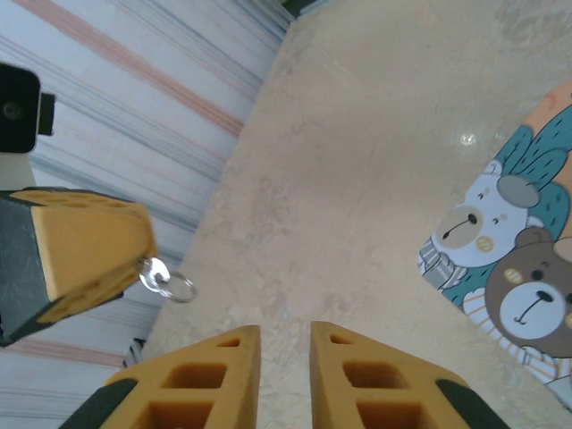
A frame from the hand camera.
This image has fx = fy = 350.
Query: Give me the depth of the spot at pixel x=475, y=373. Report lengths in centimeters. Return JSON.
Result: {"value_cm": 22.2}
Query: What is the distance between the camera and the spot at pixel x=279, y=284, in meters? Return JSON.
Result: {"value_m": 0.409}
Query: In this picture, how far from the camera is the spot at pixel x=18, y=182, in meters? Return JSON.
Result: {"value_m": 0.179}
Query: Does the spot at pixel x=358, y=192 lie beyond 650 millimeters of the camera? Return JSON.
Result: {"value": false}
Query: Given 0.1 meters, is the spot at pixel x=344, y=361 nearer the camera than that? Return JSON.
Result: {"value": true}
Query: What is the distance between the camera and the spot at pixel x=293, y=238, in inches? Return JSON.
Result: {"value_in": 16.7}
